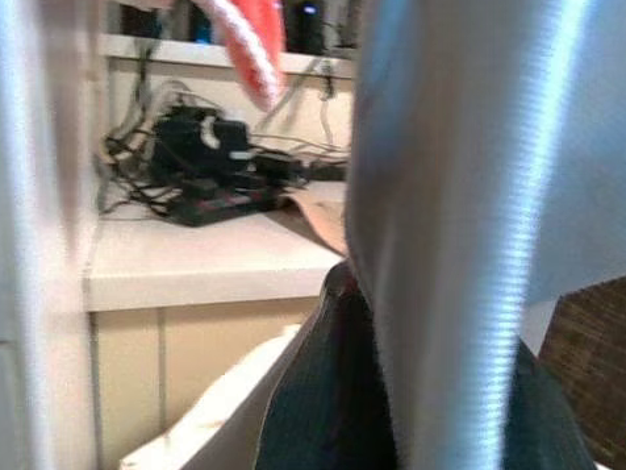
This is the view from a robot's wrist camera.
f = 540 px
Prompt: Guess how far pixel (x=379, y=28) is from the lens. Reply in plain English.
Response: From the lens, pixel (x=379, y=28) is about 0.08m away.

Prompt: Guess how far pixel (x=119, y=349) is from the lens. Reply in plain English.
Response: From the lens, pixel (x=119, y=349) is about 0.56m away.

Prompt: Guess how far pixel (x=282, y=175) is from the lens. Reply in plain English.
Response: From the lens, pixel (x=282, y=175) is about 0.83m away.

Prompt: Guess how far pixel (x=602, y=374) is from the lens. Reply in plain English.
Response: From the lens, pixel (x=602, y=374) is about 0.55m away.

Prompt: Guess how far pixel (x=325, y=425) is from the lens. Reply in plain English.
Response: From the lens, pixel (x=325, y=425) is about 0.06m away.

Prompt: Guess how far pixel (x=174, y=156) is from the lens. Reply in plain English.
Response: From the lens, pixel (x=174, y=156) is about 0.83m away.

